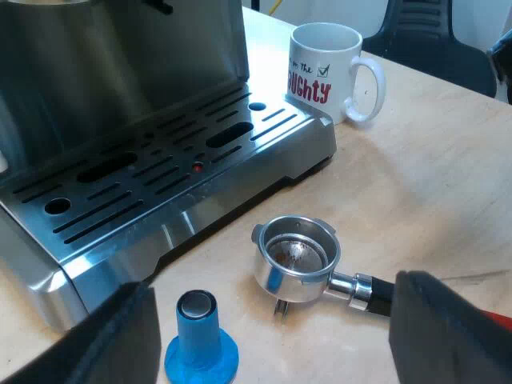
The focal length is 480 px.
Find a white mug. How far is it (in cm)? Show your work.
Pixel: (328, 70)
Endpoints: (288, 70), (384, 77)
Apparent size = √((384 - 288)² + (77 - 70)²) = 96 px
Physical size ≈ 10.9 cm
Distance from the camera = focal length × physical size / apparent size = 480 × 10.9 / 96 = 54.5 cm
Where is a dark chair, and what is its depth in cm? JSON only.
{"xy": [436, 32], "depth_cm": 113.4}
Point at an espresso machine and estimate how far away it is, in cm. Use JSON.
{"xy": [160, 152], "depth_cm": 43.8}
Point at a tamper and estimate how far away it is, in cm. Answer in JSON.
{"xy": [199, 336], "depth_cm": 29.7}
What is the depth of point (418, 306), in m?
0.10
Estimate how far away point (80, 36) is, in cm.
39.0
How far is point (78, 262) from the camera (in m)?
0.34
